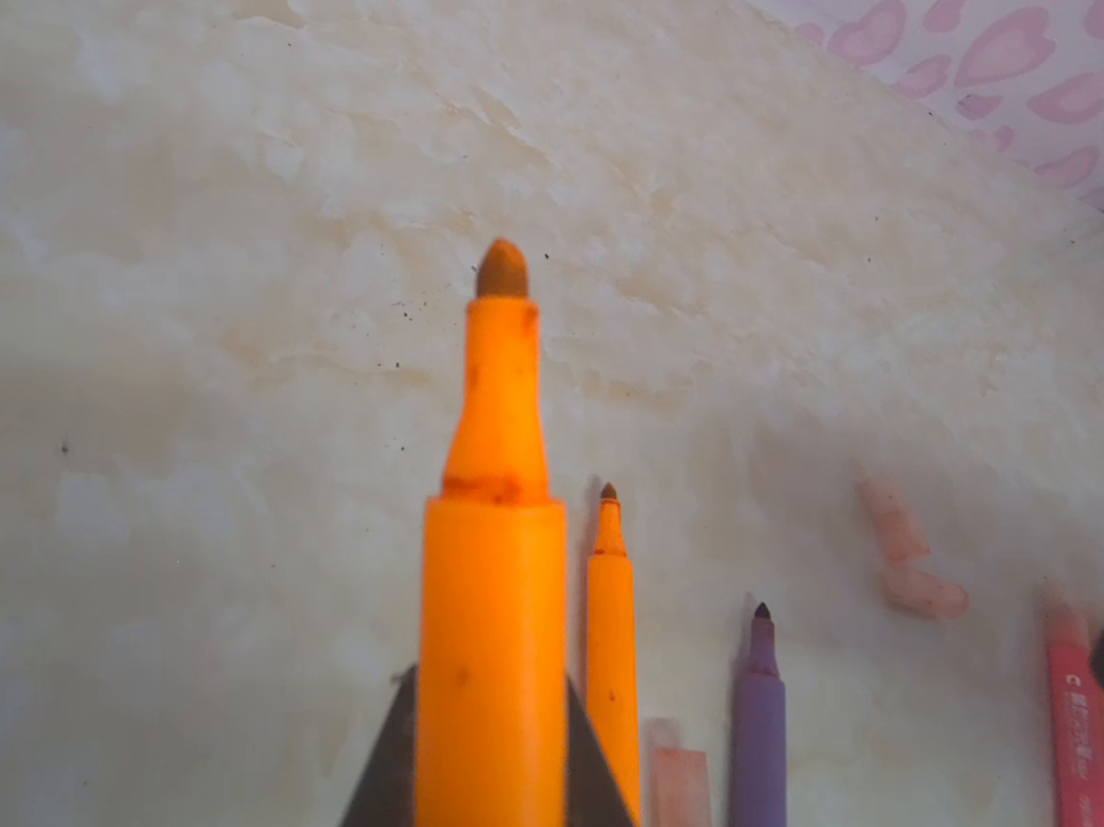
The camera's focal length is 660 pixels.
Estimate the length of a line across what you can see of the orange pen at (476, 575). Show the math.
Physical size ≈ 1.5 cm
Edge pixels: (422, 575), (564, 577)
Apparent size = √((564 − 422)² + (577 − 575)²) = 142 px
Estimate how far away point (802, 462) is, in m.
0.30
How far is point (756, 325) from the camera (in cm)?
33.2
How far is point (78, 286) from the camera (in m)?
0.20
